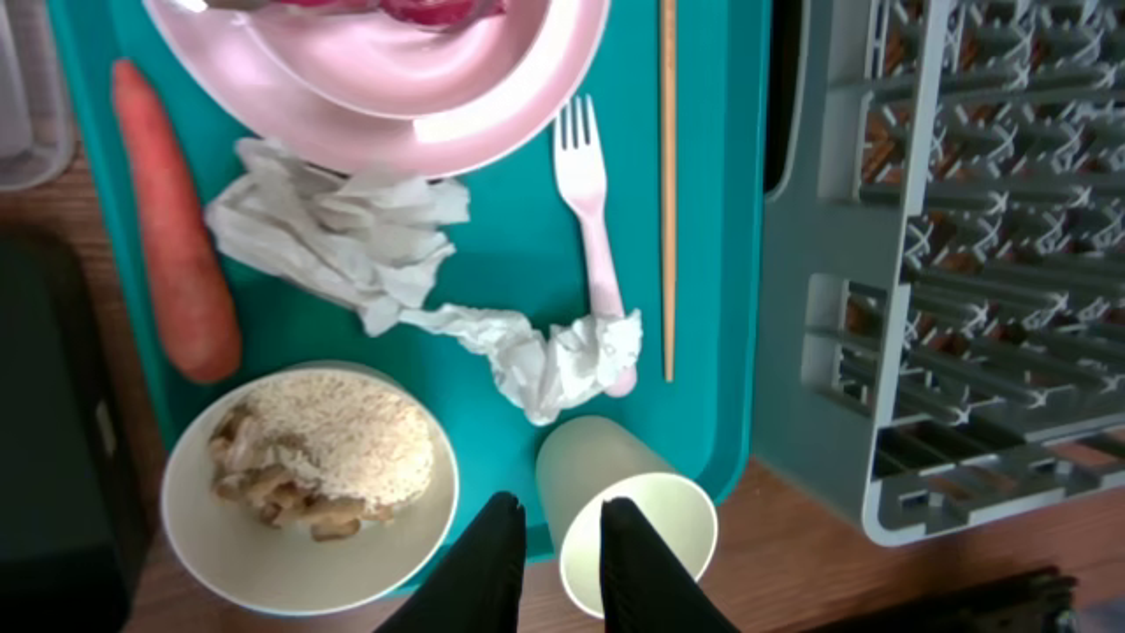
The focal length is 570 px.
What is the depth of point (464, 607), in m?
0.060
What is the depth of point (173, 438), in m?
0.254
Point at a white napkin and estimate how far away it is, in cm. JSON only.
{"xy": [338, 234], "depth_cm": 23.1}
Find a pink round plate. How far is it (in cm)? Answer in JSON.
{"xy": [396, 71], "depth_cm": 24.8}
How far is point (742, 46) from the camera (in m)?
0.288
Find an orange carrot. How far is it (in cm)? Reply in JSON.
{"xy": [194, 305], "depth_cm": 23.1}
